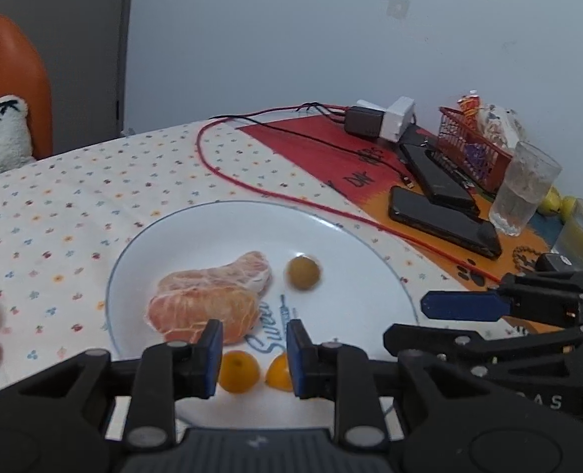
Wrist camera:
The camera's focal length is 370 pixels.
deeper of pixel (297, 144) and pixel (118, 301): pixel (297, 144)
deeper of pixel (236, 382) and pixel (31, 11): pixel (31, 11)
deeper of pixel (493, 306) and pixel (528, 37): pixel (528, 37)
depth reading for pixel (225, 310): 9 inches
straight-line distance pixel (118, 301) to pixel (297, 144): 15 inches
